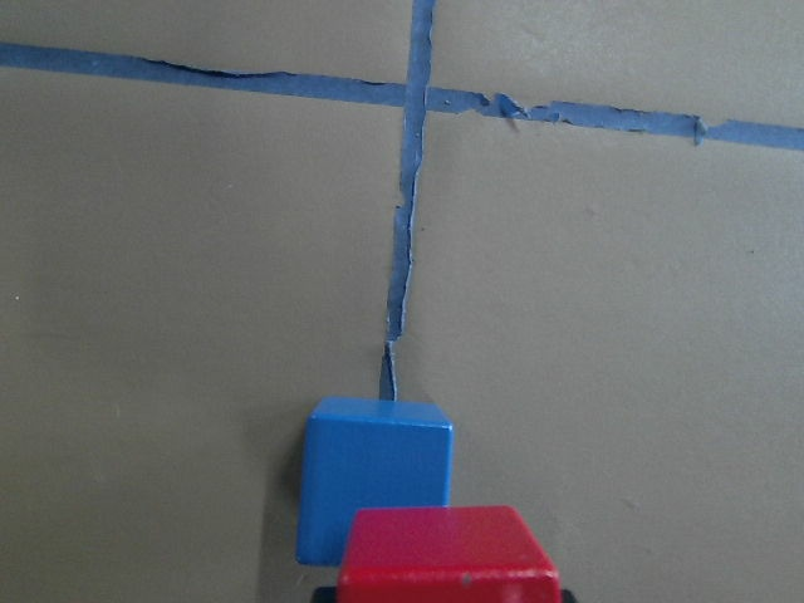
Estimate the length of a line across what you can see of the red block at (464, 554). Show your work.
Actual span ~ 4.8 cm
Opposite edges: (346, 554), (545, 554)
Apparent span = 545 - 346 = 199 px
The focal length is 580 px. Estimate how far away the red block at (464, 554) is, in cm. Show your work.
Distance = focal length * actual span / apparent span = 580 * 4.8 / 199 = 14.0 cm
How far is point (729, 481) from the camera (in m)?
0.255
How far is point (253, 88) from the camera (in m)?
0.247
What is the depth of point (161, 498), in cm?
23.9
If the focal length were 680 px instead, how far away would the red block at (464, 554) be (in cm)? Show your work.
Distance = focal length * actual span / apparent span = 680 * 4.8 / 199 = 16.4 cm
